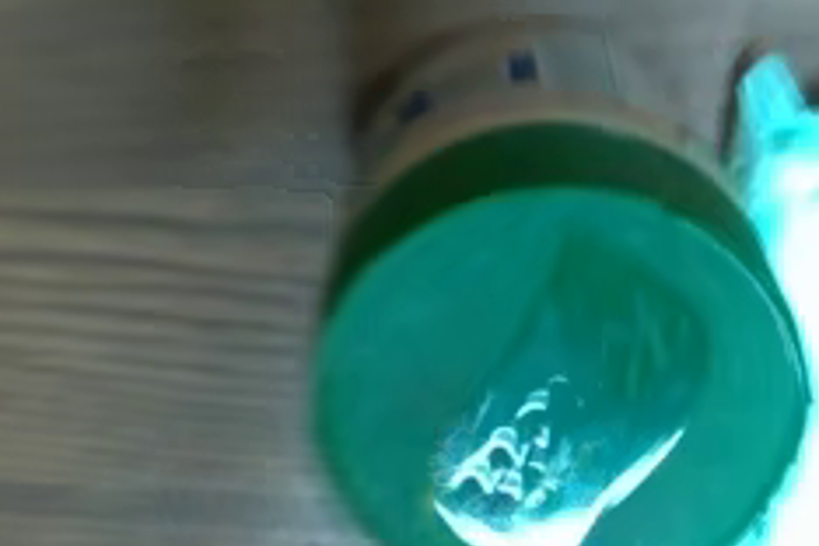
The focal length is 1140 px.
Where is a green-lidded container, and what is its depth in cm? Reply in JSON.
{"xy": [561, 369], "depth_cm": 14.1}
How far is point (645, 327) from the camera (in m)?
0.138
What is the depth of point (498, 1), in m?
0.211
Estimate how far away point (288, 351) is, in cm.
24.0
